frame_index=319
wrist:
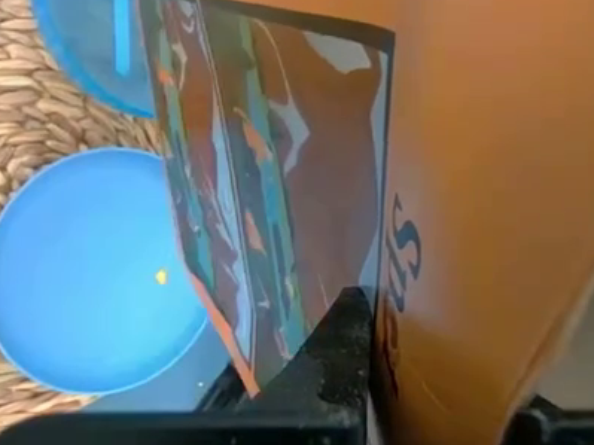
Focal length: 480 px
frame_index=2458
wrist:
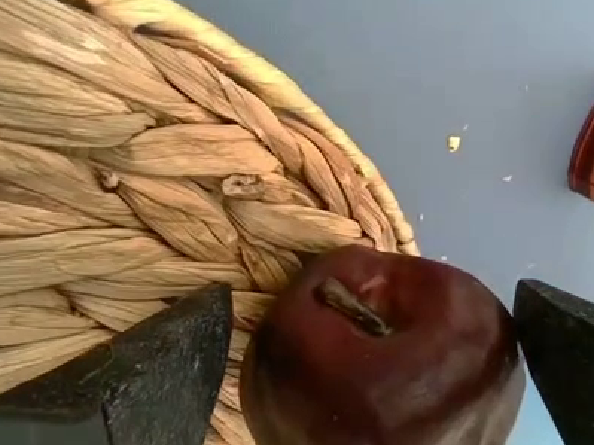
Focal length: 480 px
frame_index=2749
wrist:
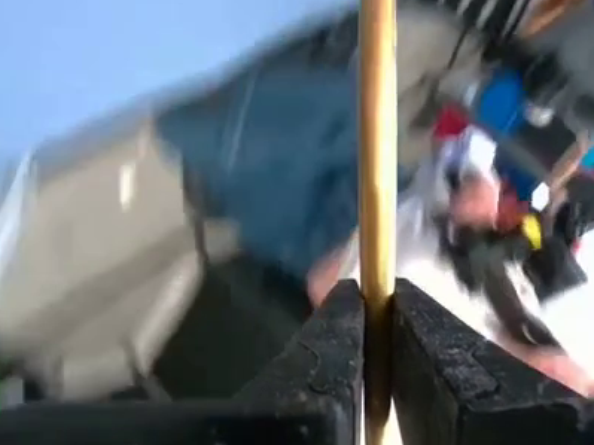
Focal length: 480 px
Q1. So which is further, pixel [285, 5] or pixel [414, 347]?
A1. Pixel [285, 5]

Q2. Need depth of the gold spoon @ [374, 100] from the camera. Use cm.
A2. 9cm

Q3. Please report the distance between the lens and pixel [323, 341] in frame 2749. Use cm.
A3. 7cm

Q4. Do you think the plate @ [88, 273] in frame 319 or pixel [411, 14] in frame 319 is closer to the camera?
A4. Pixel [411, 14] in frame 319

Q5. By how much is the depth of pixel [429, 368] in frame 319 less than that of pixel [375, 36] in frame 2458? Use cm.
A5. 5cm

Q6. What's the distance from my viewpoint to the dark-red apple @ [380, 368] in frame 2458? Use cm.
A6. 9cm

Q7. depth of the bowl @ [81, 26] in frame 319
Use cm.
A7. 38cm

